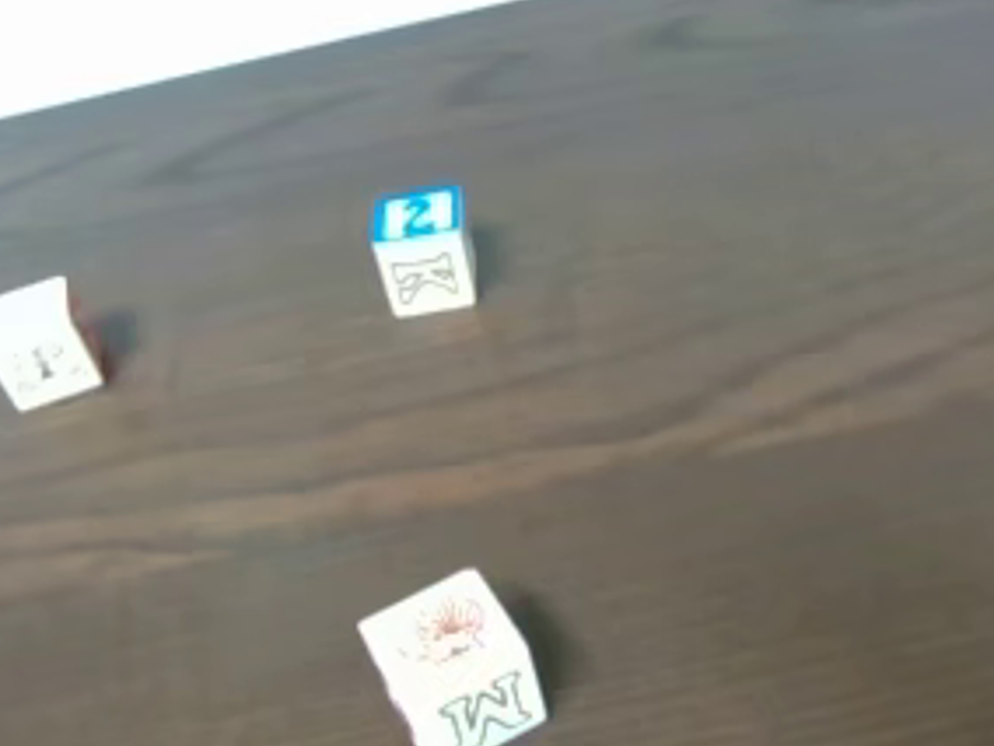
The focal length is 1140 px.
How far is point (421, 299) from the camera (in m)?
0.385
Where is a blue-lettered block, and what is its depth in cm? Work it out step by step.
Location: (425, 243)
Opposite edges: (413, 193), (432, 310)
Size in the image = √((432 - 413)² + (310 - 193)²) = 119 px
Actual size ≈ 3.9 cm
Depth = focal length · actual size / size in the image = 1140 · 3.9 / 119 = 37.4 cm
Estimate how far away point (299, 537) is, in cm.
32.5
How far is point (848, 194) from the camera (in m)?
0.397
